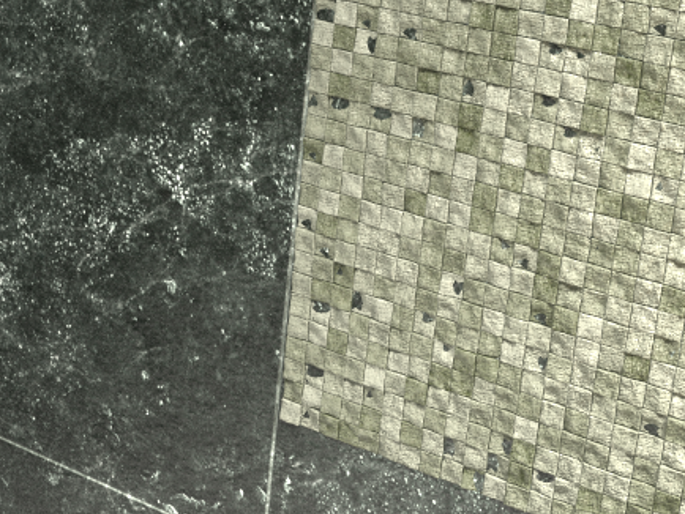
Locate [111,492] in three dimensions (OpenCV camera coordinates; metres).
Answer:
(-0.23, 0.23, 1.41)

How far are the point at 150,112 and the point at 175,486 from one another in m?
0.37

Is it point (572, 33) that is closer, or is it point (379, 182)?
point (572, 33)

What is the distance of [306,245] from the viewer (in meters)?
1.20

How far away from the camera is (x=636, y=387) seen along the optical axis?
106cm

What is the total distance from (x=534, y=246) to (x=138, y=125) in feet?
1.33

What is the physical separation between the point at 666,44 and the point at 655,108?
0.05 meters

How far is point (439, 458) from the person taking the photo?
46.5 inches

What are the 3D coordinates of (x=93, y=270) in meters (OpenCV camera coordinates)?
(-0.24, 0.01, 1.35)

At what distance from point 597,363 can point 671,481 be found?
0.10 meters

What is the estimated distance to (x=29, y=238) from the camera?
138 cm

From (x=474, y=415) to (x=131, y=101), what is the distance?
1.39ft

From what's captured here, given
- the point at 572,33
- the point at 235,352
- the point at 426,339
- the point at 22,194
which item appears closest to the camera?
the point at 572,33

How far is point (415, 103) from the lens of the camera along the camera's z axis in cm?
110

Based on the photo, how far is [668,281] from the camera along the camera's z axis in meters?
1.03

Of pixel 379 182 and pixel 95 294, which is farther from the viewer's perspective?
pixel 95 294

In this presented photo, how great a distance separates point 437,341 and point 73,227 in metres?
0.40

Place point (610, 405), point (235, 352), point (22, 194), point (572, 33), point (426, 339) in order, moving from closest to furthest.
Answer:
point (572, 33) → point (610, 405) → point (426, 339) → point (235, 352) → point (22, 194)

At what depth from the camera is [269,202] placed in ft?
3.98

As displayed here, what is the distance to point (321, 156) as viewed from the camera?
117cm

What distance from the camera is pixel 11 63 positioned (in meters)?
1.34

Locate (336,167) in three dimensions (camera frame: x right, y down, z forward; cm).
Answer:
(0, -8, 116)

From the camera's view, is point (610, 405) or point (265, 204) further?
point (265, 204)
